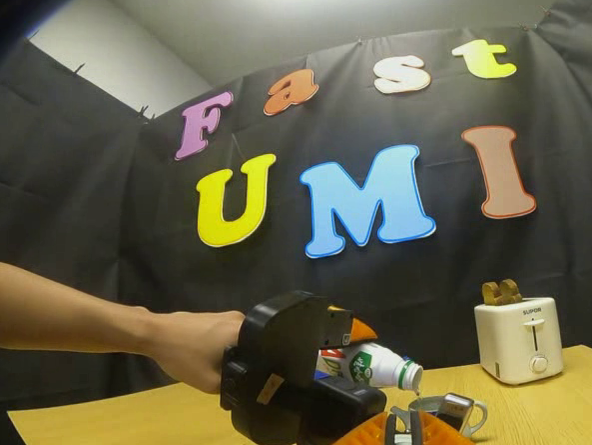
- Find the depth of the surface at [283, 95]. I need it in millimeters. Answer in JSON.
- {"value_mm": 1234}
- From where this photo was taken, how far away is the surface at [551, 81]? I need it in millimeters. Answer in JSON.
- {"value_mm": 681}
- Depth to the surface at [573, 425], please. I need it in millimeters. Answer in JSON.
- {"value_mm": 169}
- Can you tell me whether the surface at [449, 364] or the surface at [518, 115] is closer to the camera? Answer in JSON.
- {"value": "surface at [449, 364]"}
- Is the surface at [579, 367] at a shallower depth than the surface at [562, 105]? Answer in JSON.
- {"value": true}
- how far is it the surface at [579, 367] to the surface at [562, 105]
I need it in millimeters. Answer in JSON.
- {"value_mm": 826}
